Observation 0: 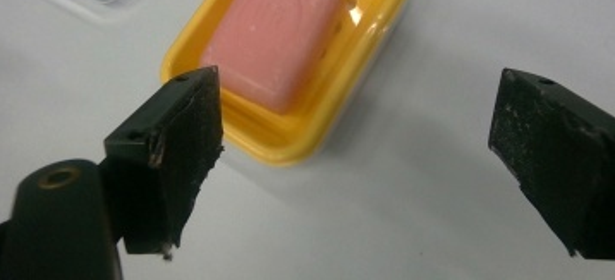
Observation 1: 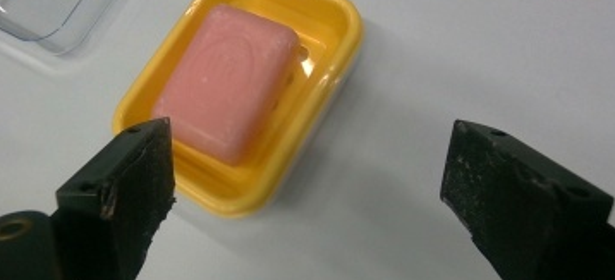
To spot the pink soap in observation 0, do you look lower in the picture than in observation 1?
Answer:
no
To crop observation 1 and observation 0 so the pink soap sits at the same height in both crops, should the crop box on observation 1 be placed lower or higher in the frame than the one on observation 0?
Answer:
lower
